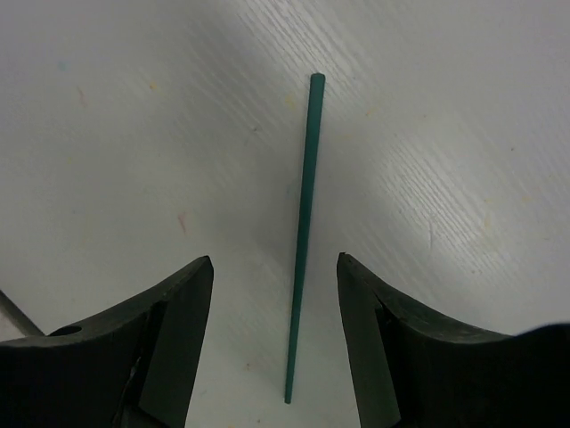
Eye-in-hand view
> Fingertips to the dark teal chopstick, what's the distance?
[1] 5.7 cm [2] 3.7 cm [3] 2.5 cm
[2]
